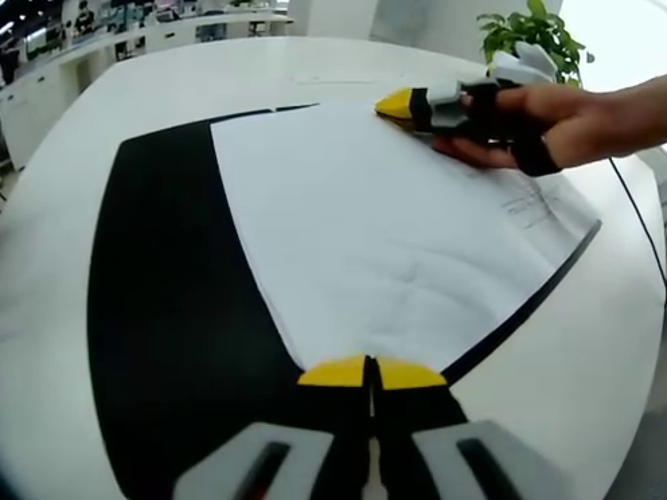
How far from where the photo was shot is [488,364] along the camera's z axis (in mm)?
129

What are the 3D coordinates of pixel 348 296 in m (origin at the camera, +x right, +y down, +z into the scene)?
(0.008, 0.024, 0.147)

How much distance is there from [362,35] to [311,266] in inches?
124.77

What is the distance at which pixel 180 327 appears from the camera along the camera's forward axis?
127mm

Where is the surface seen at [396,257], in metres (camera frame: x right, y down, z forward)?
(0.037, 0.005, 0.166)

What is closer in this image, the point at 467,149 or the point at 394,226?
the point at 394,226

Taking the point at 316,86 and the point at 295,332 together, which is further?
the point at 316,86

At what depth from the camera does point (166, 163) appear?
214mm

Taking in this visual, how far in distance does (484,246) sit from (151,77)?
627 mm

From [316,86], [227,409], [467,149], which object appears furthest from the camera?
[316,86]

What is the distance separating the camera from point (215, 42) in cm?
66.6

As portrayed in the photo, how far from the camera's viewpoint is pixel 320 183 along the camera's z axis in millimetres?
208

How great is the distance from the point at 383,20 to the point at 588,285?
3.740 metres

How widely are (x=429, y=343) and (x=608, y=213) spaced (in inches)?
15.26

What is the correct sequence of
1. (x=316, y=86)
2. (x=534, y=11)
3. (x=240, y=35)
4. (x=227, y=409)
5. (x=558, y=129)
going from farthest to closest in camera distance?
(x=240, y=35) → (x=534, y=11) → (x=316, y=86) → (x=558, y=129) → (x=227, y=409)

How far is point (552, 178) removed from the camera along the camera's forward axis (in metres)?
0.256

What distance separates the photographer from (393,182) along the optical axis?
0.710 feet

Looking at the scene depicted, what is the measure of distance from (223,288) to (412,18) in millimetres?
3478

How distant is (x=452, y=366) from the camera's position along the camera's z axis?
128 millimetres

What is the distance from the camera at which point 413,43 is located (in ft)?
8.102

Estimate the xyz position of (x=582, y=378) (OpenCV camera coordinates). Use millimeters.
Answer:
(157, 91, 117)

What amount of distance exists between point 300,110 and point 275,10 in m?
5.348

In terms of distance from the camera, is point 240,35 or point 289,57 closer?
point 289,57
